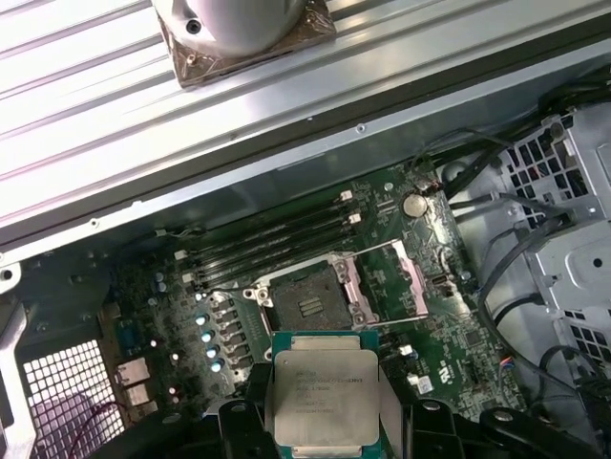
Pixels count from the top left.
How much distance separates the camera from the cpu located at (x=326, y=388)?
about 15.3 centimeters
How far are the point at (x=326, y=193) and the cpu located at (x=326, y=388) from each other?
about 20.3 centimeters
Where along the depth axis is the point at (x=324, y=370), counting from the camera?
about 15.4 centimeters
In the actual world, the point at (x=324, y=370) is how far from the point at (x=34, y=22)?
about 44.3 centimeters
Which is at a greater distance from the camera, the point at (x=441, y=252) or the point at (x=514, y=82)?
the point at (x=441, y=252)
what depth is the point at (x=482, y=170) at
about 34.9 centimeters
